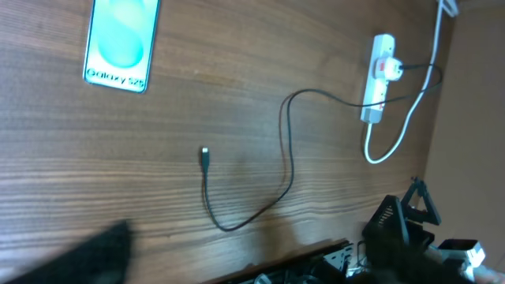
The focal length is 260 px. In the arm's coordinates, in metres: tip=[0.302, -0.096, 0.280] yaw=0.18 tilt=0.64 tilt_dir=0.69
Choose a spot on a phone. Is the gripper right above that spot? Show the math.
Phone: pixel (123, 18)
Where the gripper would land: (130, 137)
Offset right in the image ≈ -0.002 m
Offset up in the image ≈ 0.148 m
Image right, in the arm's axes = (cos(yaw), sin(yaw)) = (cos(0.18), sin(0.18)) = (0.984, 0.179)
Image up, in the arm's axes = (-sin(yaw), cos(yaw)) = (-0.179, 0.984)
Move = offset right · image right + offset up · image up = -0.002 · (0.984, 0.179) + 0.148 · (-0.179, 0.984) = (-0.028, 0.145) m
New position = tip + move = (0.302, -0.096) + (-0.028, 0.145) = (0.274, 0.049) m
Distance to move = √((-0.028)² + 0.145²) = 0.148 m
Lined up (within 0.02 m)? 0.148 ≥ 0.02, so no
